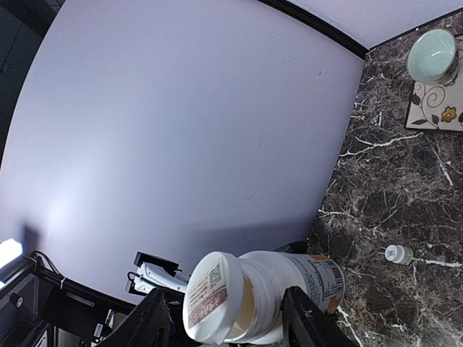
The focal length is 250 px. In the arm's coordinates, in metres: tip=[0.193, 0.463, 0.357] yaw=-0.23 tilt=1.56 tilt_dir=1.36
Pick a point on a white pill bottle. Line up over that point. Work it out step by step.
White pill bottle: at (234, 296)
Where the gripper would land: (225, 299)
Error right in the picture ~ 0.014 m
Error up in the picture ~ -0.008 m
Picture right, in the arm's axes = (cos(yaw), sin(yaw)) = (cos(-0.23), sin(-0.23)) = (0.974, -0.228)
Picture up, in the arm's axes = (-sin(yaw), cos(yaw)) = (0.228, 0.974)
Move = error right * picture right + error up * picture up = 0.014 * (0.974, -0.228) + (-0.008) * (0.228, 0.974) = (0.012, -0.011) m
Target = tip + move = (0.193, 0.463) + (0.012, -0.011) = (0.205, 0.452) m
Distance to move = sqrt(0.012**2 + (-0.011)**2) = 0.016 m
Lined up to begin with (within 0.02 m)? 0.016 < 0.02, so yes
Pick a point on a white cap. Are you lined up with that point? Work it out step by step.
White cap: at (394, 253)
Where the gripper would land: (225, 299)
Error right in the picture ~ -0.039 m, ignoring height (the point only appears right of the landing spot because of the viewpoint)
Error up in the picture ~ 0.159 m
Picture right, in the arm's axes = (cos(yaw), sin(yaw)) = (cos(-0.23), sin(-0.23)) = (0.974, -0.228)
Picture up, in the arm's axes = (-sin(yaw), cos(yaw)) = (0.228, 0.974)
Move = error right * picture right + error up * picture up = -0.039 * (0.974, -0.228) + 0.159 * (0.228, 0.974) = (-0.002, 0.164) m
Target = tip + move = (0.193, 0.463) + (-0.002, 0.164) = (0.191, 0.627) m
Distance to move = sqrt((-0.002)**2 + 0.164**2) = 0.164 m
Lined up (within 0.02 m)? 0.164 >= 0.02, so no
